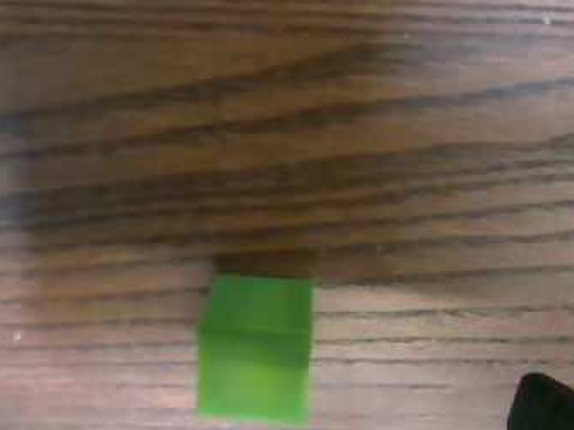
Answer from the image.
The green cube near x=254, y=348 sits 2.5 cm from the gripper's fingertips.
